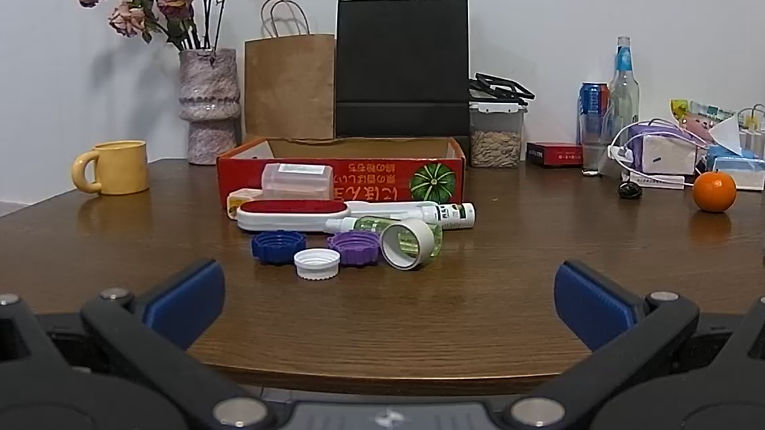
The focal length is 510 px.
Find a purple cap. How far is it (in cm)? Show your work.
Pixel: (353, 247)
Opposite edges: (336, 250), (380, 247)
Apparent size = √((380 - 336)² + (250 - 247)²) = 44 px
Real size ≈ 4.1 cm
Depth = focal length × real size / apparent size = 510 × 4.1 / 44 = 47.5 cm
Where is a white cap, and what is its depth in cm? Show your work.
Pixel: (317, 262)
Opposite edges: (294, 264), (340, 264)
Apparent size = 340 - 294 = 46 px
Real size ≈ 4.0 cm
Depth = focal length × real size / apparent size = 510 × 4.0 / 46 = 44.3 cm
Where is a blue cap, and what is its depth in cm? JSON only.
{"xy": [276, 247], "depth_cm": 46.2}
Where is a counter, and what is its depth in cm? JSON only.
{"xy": [493, 306], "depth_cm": 37.8}
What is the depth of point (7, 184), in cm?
118.7
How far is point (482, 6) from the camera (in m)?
1.026
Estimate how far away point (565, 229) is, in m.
0.568
